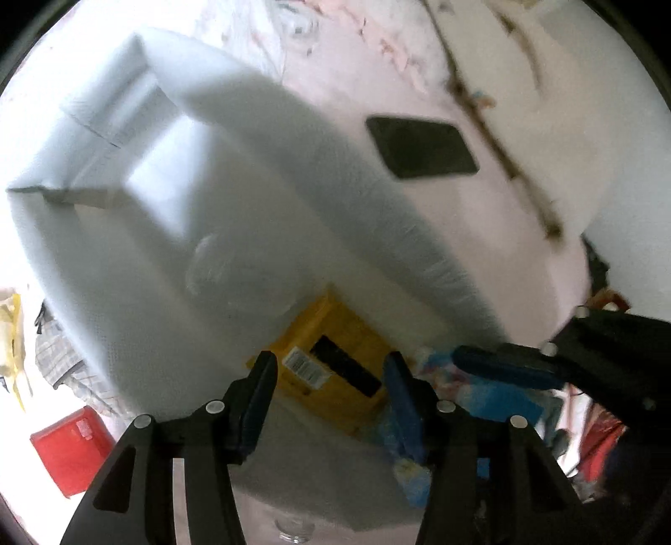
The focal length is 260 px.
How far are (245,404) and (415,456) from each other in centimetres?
6.0

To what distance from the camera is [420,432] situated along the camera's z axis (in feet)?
0.227

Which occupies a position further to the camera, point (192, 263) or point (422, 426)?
point (192, 263)

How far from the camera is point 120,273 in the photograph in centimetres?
15.8

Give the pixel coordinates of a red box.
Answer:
(71, 445)

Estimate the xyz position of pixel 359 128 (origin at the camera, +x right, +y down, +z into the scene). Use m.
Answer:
(0.028, -0.167, 0.231)

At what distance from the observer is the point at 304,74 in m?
0.201

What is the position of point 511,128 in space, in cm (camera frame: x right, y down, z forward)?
(32.8, -29.3, 31.7)

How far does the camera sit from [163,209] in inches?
6.98

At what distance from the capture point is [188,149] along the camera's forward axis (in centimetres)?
18.5

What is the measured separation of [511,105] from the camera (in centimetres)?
30.3

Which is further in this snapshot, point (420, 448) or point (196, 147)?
point (196, 147)

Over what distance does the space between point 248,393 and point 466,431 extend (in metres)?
0.076

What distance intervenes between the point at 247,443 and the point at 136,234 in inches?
7.71

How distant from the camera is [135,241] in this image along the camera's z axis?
167mm

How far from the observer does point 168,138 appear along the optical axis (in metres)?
0.178

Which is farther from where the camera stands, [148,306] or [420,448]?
[148,306]

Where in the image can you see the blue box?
(495, 398)

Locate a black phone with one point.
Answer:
[422, 147]

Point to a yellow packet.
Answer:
(331, 361)

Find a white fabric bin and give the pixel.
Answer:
[235,201]

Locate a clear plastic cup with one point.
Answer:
[235,277]
